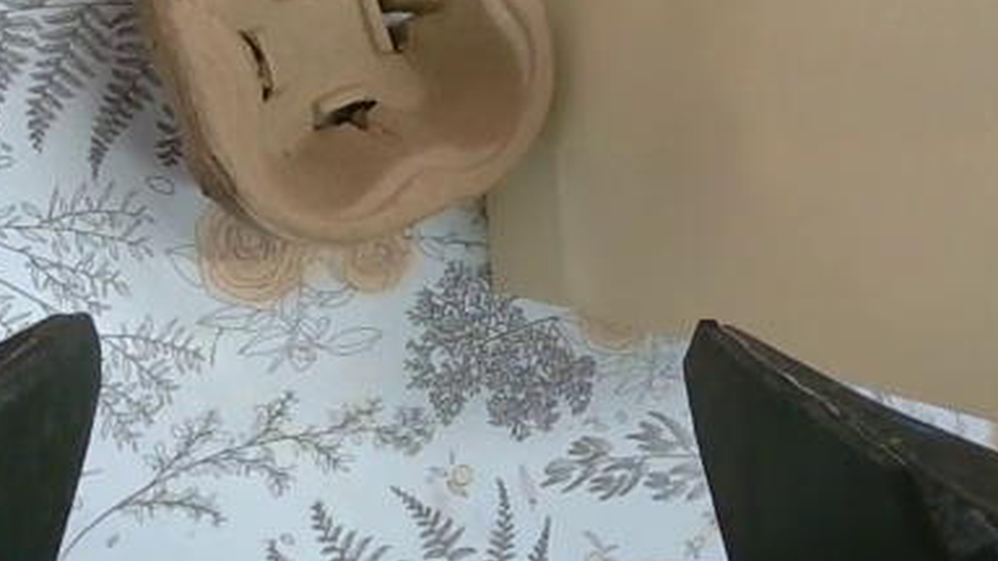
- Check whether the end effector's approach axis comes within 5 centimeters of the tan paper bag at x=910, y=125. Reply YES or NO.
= NO.
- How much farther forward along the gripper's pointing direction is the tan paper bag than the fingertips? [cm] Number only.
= 6.7
